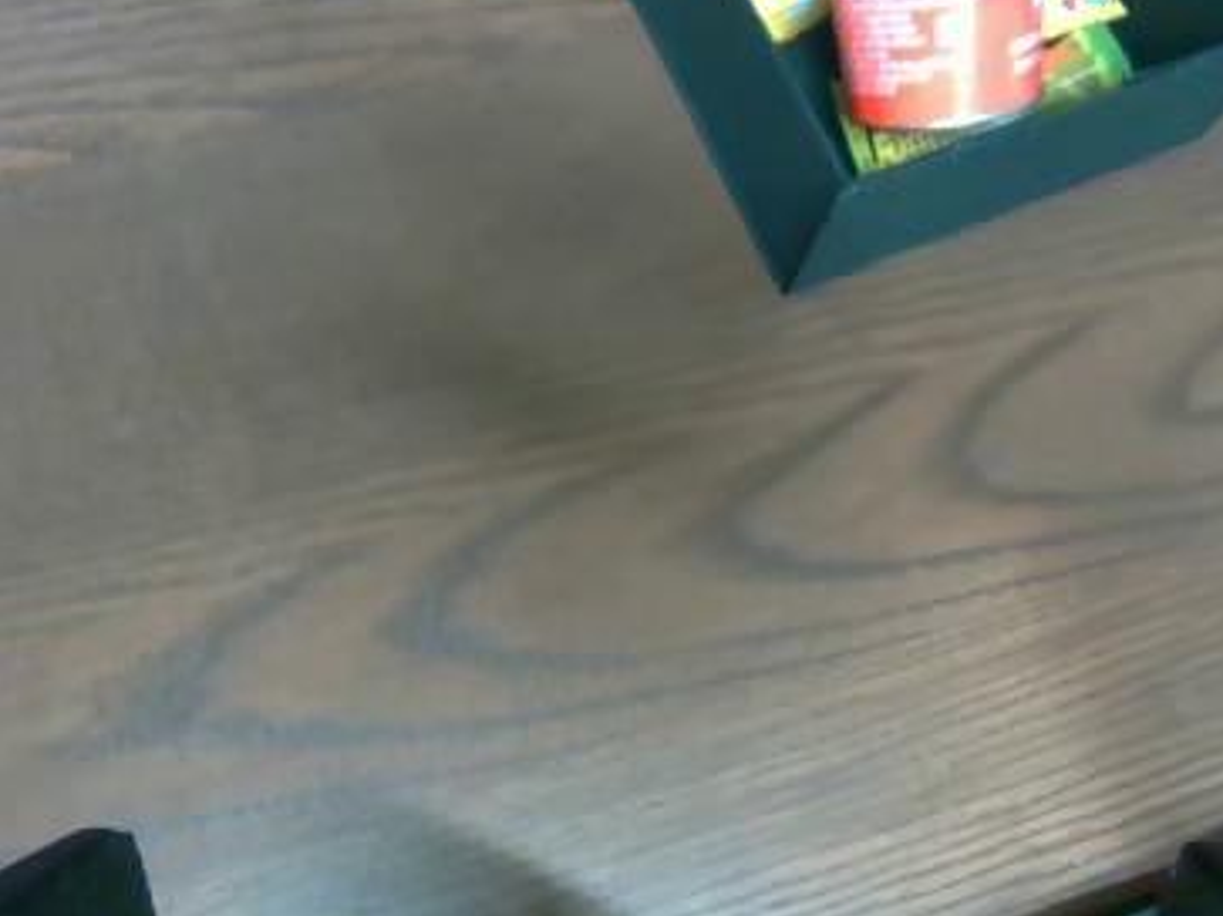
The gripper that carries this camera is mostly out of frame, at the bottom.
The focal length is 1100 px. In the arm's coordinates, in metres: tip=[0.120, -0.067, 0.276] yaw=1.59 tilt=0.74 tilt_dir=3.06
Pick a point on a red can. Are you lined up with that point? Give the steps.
Red can: at (941, 35)
Spot straight below the gripper: (555, 835)
Error right in the picture ≈ 0.119 m
Error up in the picture ≈ 0.261 m
Picture right, in the arm's axes = (cos(yaw), sin(yaw)) = (cos(1.59), sin(1.59)) = (-0.019, 1.000)
Picture up, in the arm's axes = (-sin(yaw), cos(yaw)) = (-1.000, -0.019)
Move = error right × picture right + error up × picture up = 0.119 × (-0.019, 1.000) + 0.261 × (-1.000, -0.019) = (-0.263, 0.114) m
Goal = tip + move = (0.120, -0.067) + (-0.263, 0.114) = (-0.143, 0.047) m
Distance to move = √((-0.263)² + 0.114²) = 0.287 m
Lined up (within 0.02 m)? 0.287 ≥ 0.02, so no
